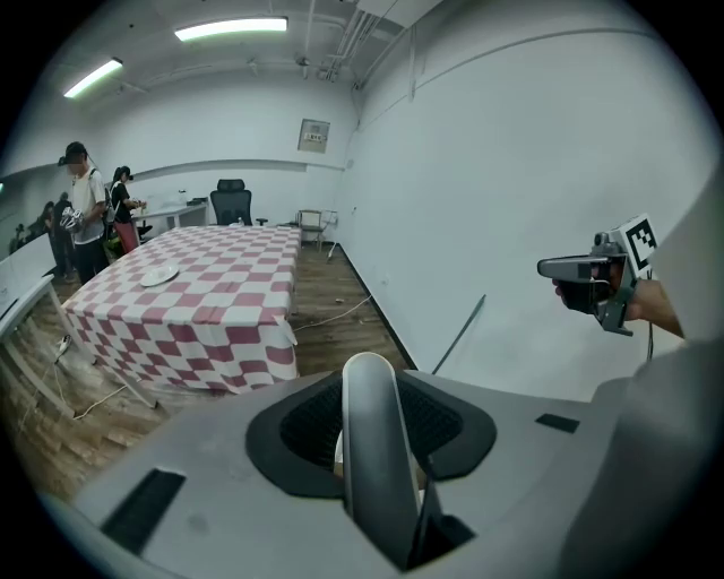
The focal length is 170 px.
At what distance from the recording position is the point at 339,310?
5.335ft

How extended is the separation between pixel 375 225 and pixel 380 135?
1122 mm

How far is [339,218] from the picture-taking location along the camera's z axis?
2948mm

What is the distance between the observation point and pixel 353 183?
2.455 metres

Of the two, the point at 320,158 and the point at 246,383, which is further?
the point at 320,158

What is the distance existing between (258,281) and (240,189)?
2.075 metres

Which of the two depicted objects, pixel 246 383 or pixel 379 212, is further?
pixel 379 212

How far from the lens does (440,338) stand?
3.045ft

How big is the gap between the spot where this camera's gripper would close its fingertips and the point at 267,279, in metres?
0.527

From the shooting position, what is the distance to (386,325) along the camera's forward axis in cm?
151.0

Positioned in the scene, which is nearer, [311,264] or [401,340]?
[401,340]

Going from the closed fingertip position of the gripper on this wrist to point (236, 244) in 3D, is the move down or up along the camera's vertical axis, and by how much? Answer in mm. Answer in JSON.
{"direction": "up", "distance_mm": 275}

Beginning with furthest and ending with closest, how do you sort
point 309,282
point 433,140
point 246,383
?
point 309,282 → point 433,140 → point 246,383

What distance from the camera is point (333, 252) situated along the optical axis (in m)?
2.909

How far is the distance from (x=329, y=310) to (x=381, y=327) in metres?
0.514

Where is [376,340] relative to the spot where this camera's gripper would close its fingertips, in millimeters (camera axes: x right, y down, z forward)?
(79, 374, 1261)

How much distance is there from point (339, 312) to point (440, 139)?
1586 mm

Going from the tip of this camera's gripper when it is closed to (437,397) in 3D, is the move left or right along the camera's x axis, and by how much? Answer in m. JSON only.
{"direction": "right", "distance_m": 0.024}

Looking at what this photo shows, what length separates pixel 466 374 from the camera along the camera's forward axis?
0.739 meters

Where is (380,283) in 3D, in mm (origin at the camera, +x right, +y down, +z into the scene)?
(146, -58, 1641)

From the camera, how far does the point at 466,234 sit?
766 mm

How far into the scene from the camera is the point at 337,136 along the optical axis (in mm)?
2261

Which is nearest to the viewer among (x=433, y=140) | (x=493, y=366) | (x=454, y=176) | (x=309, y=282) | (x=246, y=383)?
(x=246, y=383)

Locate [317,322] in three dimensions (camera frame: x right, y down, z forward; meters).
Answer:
(-0.415, 0.290, 1.424)

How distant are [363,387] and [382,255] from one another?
155.9 cm

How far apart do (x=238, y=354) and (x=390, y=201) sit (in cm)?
154.4

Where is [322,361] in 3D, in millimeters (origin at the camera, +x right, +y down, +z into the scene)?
(-296, 502, 1116)
